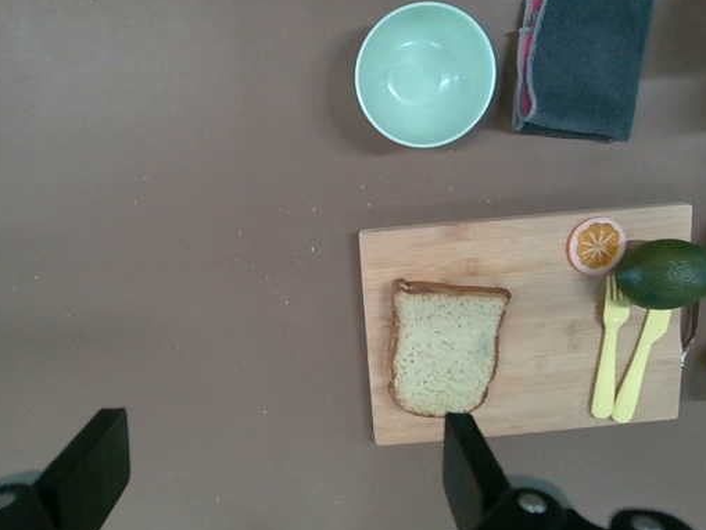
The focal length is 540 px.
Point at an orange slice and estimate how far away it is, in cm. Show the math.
Location: (595, 247)
Edge pixels: (575, 267), (618, 224)
Apparent size = sqrt((618 - 575)**2 + (267 - 224)**2) = 61 px
Actual size ~ 5.9 cm
Depth = focal length * actual size / apparent size = 540 * 5.9 / 61 = 52.2 cm
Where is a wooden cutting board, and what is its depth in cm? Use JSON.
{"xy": [549, 339], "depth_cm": 55.7}
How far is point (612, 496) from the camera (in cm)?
61.0
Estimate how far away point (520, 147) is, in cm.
52.3
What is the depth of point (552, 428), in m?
0.579
